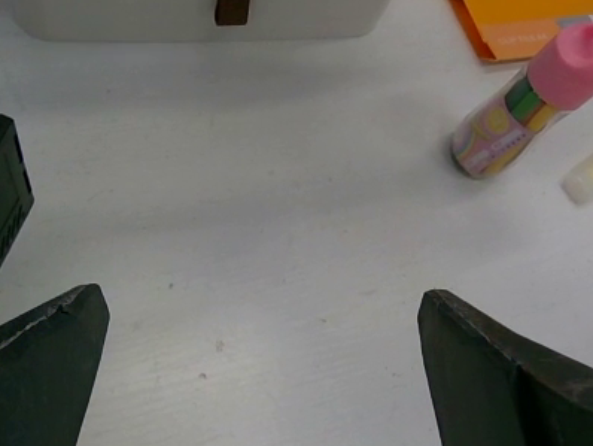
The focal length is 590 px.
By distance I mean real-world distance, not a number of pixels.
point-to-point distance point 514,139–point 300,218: 152 mm.
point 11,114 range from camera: 357 mm.
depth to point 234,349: 339 mm.
